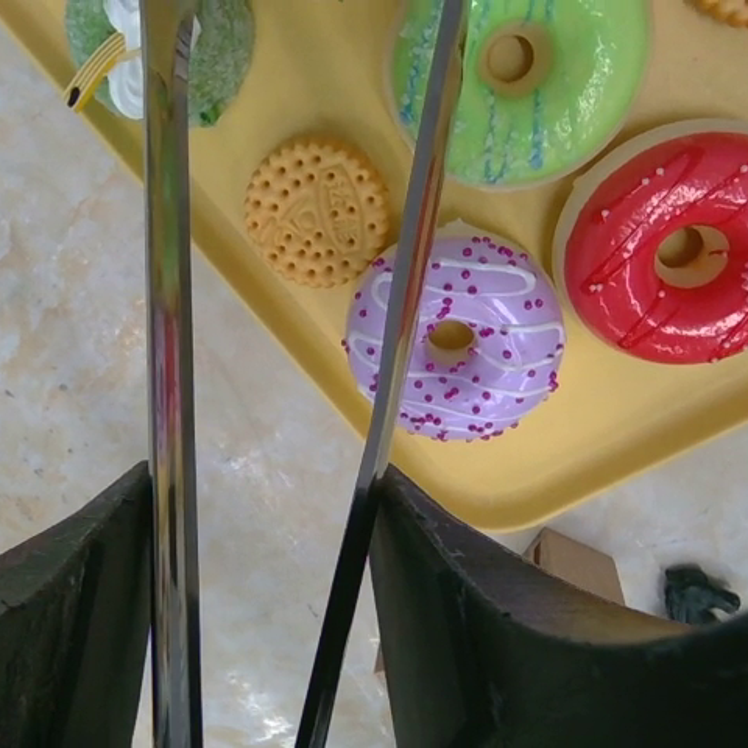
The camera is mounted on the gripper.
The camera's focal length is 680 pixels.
To be level with the yellow tray at (633, 412), the gripper must still advance 6 centimeters.
Along the tool axis, the green donut at (532, 131) sits beyond the tool tip by 8 centimeters.
The forward offset of the red donut at (706, 175) from the gripper's fingertips along the gripper's pointing direction is 7 centimeters.
Counting only the direction the gripper points, the purple donut at (490, 335) is ahead of the jaw tips by 6 centimeters.
For the fingers to line up with the red donut at (706, 175), the hand should shift 11 centimeters right.
Aligning the TCP with the purple donut at (490, 335) requires a shift to the right.
Seen from the wrist camera, the yellow tray at (633, 412) is offset from the fingertips by 12 centimeters right.
Lining my fingers up with the green donut at (532, 131) takes a sideways move of 7 centimeters right.
